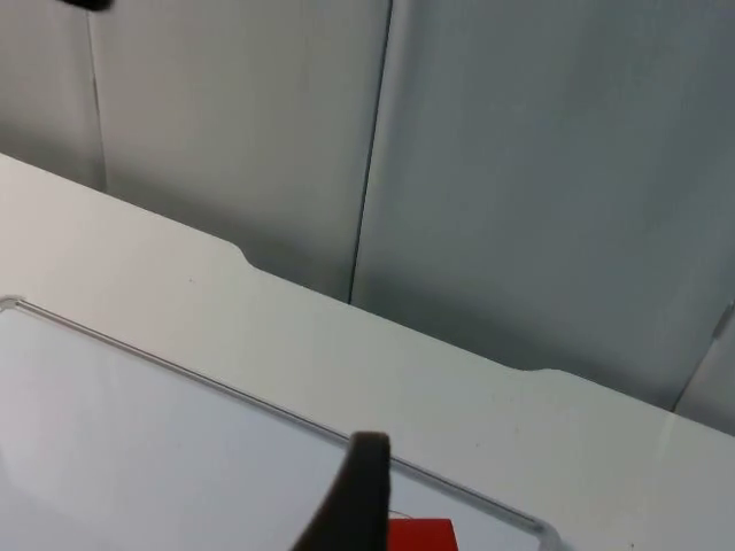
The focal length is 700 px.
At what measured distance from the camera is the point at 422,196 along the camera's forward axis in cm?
77.1

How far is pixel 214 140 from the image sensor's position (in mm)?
867

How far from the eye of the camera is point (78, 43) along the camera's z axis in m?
0.886

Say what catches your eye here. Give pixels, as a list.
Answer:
- red cube (422,535)

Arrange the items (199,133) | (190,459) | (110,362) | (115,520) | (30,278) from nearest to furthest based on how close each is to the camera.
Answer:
1. (115,520)
2. (190,459)
3. (110,362)
4. (30,278)
5. (199,133)

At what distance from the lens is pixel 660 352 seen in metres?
0.742

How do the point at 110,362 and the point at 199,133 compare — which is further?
the point at 199,133

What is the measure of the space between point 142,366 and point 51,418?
0.096 metres

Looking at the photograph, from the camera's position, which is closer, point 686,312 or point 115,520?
point 115,520

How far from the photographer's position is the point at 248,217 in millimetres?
907

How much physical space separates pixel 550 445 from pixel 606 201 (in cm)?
24.3

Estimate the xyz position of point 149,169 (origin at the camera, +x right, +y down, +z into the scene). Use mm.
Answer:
(-291, -170, 945)

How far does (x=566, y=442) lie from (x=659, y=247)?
0.210 metres

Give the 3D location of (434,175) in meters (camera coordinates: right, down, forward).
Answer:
(0.073, -0.130, 0.749)

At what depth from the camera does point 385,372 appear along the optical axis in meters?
0.729

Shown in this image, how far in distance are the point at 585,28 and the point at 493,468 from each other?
0.399 metres

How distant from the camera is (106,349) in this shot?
0.694 metres

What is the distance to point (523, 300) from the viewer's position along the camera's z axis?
78.3cm
